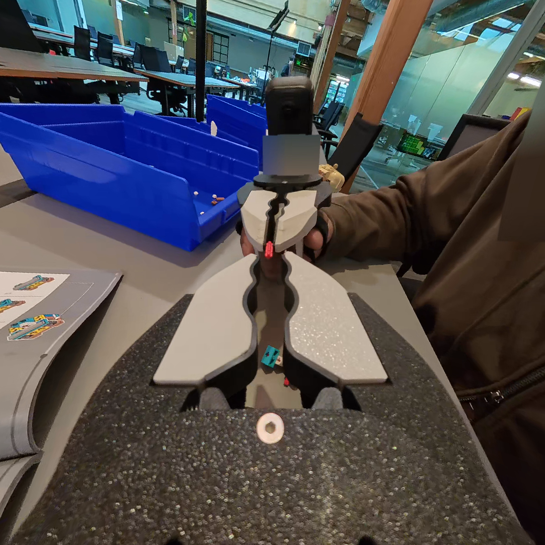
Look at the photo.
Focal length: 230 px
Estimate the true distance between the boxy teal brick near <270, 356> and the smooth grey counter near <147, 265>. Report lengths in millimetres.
Straight line: 184 mm.
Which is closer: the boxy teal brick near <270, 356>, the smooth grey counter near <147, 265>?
The boxy teal brick, it seems.
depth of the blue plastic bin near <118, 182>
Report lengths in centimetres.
It's about 27.0 cm away.
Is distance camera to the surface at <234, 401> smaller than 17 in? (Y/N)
Y.
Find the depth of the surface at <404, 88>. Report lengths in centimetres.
About 395.2 cm.
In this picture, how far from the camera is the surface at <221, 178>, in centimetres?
The surface at <221, 178> sits about 43.6 cm away.
